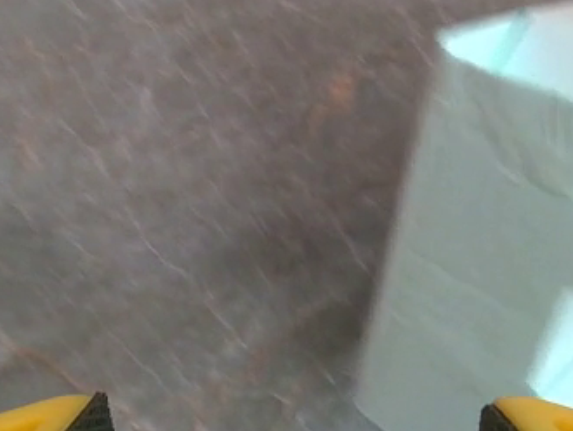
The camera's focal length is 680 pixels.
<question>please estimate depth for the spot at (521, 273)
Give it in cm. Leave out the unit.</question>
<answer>13.9</answer>
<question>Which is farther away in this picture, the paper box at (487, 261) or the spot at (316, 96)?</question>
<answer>spot at (316, 96)</answer>
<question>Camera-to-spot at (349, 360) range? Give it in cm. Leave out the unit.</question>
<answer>21.3</answer>
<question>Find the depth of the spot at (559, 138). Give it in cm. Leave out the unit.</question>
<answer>12.5</answer>
